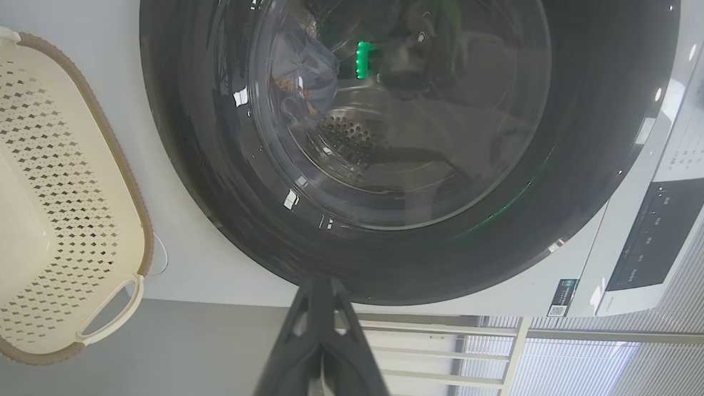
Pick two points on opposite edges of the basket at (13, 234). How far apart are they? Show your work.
True size ≈ 28.9 cm
Edge pixels: (13, 32), (13, 359)
Size in the image = 359 - 32 = 327 px
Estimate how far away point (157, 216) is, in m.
0.467
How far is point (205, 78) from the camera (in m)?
0.324
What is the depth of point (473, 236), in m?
0.375
